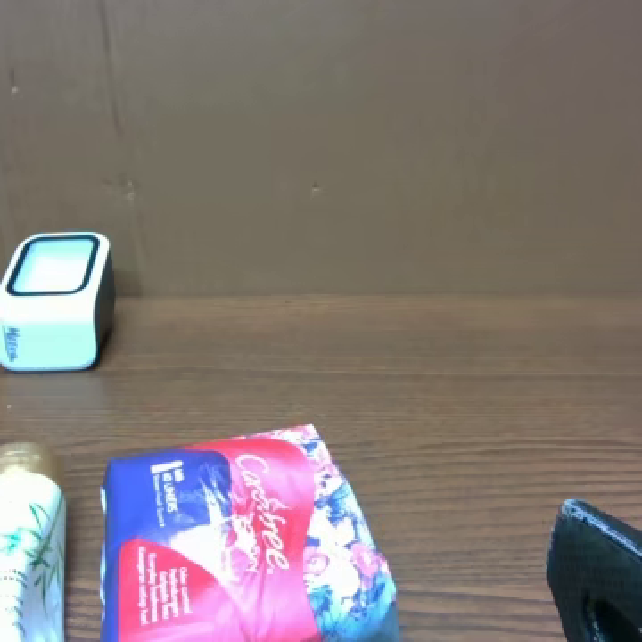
Is rightward gripper motion going to take it away from the white tube? Answer in JSON. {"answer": true}
The white tube: which way does the package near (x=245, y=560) have to move to get there, right or left? Answer in JSON. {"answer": "left"}
Along the gripper's pointing axis, does a displacement of 270 millimetres leave the fingertips short of the plane level with the white tube? Answer in JSON. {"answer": false}
what vertical direction in the picture gets the gripper closer to the package, down or up? Answer in JSON. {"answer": "down"}
